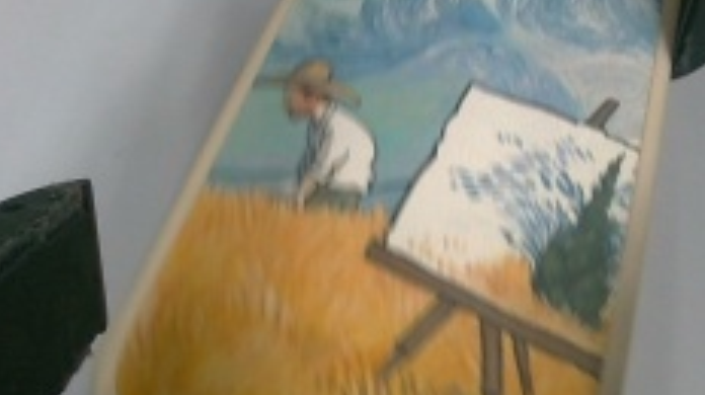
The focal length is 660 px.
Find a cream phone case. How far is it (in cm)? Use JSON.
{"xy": [363, 350], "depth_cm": 10.9}
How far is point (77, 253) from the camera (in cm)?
8.3
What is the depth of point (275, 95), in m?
0.130
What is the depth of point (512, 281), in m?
0.114
